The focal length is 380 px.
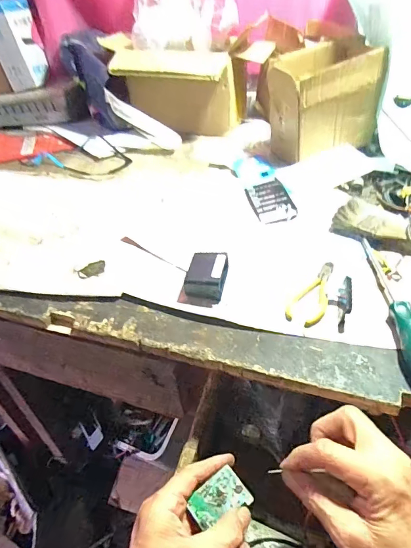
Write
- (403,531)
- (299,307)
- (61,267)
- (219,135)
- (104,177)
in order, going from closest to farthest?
(403,531)
(299,307)
(61,267)
(104,177)
(219,135)

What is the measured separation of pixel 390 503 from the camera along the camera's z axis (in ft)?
0.855

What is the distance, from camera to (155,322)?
15.96 inches

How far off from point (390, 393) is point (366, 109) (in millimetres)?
451

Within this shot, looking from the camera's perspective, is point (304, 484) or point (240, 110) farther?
point (240, 110)

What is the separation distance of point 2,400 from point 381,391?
831mm

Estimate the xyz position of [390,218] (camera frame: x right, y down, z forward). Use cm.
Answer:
(23.9, -7.2, 48.9)

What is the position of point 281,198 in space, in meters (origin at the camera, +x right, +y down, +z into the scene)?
(0.110, -0.110, 0.547)

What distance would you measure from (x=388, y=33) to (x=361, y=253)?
0.501 metres

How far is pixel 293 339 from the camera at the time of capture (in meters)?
0.375

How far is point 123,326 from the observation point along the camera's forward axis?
1.321 feet

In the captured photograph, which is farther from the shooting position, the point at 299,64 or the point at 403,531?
the point at 299,64

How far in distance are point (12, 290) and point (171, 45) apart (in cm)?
51.3

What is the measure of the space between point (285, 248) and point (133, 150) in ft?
1.229

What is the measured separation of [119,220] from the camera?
1.811 ft

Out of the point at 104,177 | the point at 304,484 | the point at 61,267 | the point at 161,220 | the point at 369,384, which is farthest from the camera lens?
the point at 104,177

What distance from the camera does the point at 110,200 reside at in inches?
23.60

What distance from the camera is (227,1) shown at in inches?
26.38

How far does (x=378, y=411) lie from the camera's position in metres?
0.327

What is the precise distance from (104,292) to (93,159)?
34.8cm

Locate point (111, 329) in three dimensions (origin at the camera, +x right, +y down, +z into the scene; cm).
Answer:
(-10.0, 5.9, 40.2)

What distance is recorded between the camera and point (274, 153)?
25.23 inches
